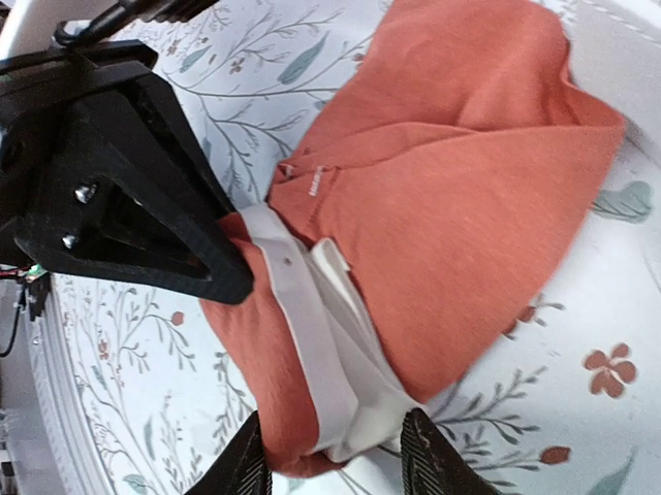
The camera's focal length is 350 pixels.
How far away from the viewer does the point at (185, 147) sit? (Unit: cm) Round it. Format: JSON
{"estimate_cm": 10}
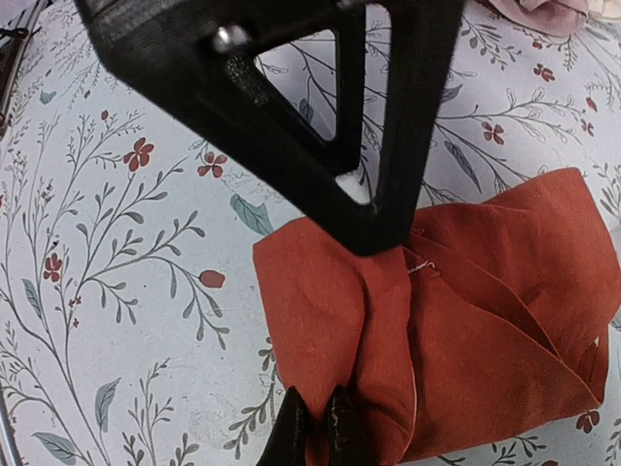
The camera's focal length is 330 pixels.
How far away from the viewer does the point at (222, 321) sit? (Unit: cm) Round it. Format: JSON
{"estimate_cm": 12}
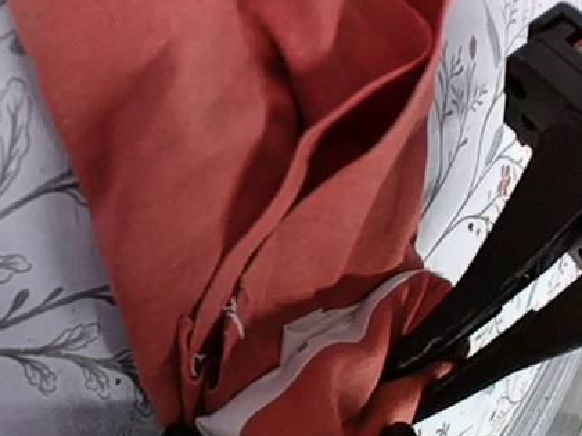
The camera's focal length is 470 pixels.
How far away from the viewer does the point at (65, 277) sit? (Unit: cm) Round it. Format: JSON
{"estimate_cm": 7}
